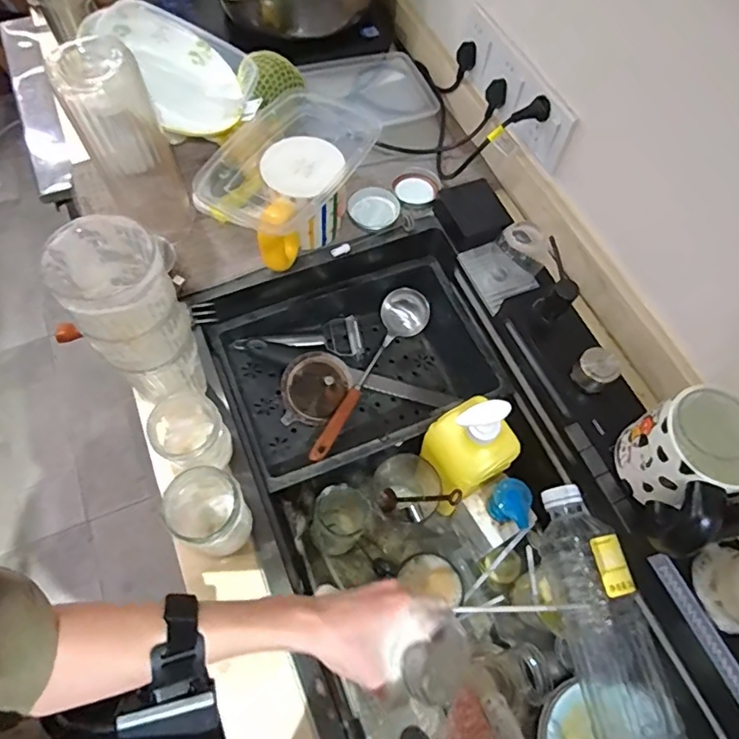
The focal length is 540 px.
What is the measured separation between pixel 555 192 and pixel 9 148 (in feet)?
6.408

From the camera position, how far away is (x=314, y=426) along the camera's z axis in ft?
2.263

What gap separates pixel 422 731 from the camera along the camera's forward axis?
25.10 inches

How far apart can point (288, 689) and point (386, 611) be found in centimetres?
14.0

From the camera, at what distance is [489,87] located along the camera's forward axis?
0.700 meters

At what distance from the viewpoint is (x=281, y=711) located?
0.478m

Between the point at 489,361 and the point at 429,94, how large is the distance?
435 millimetres

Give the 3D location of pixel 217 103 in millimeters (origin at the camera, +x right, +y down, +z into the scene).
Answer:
(-195, -342, 689)

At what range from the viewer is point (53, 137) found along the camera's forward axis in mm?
854

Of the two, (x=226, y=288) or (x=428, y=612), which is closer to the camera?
(x=428, y=612)

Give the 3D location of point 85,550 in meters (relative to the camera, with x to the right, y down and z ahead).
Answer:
(-0.664, 0.422, 1.252)

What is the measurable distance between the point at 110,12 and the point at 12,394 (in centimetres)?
110.8

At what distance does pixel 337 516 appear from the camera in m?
0.732

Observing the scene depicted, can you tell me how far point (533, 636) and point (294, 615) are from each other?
1.473 ft

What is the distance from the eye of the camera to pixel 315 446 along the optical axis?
2.113 ft

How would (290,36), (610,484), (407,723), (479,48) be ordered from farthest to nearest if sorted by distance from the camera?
(290,36), (479,48), (407,723), (610,484)

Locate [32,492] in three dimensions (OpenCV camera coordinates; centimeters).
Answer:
(-81.9, 29.9, 130.3)

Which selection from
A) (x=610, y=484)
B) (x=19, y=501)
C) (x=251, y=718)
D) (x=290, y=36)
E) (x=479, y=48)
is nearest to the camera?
(x=251, y=718)

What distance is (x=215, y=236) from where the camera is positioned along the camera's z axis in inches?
27.13

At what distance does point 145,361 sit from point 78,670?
22.9 cm

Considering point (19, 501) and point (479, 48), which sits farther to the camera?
point (19, 501)

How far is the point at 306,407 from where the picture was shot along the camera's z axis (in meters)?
0.692
